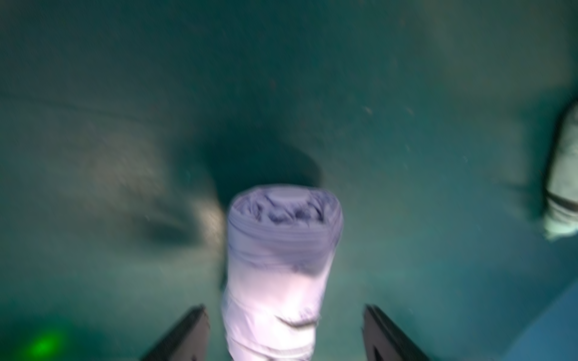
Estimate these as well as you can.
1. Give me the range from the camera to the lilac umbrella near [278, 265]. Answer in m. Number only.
0.091
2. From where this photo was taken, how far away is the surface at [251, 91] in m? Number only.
0.092
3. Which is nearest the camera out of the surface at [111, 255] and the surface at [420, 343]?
surface at [111, 255]
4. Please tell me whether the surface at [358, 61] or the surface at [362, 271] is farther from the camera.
surface at [362, 271]
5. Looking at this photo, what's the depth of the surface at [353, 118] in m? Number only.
0.115
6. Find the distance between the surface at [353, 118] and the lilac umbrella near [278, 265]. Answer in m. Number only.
0.085
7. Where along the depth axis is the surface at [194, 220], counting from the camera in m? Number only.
0.110
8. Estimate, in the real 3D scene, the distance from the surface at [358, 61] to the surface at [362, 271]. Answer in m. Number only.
0.153
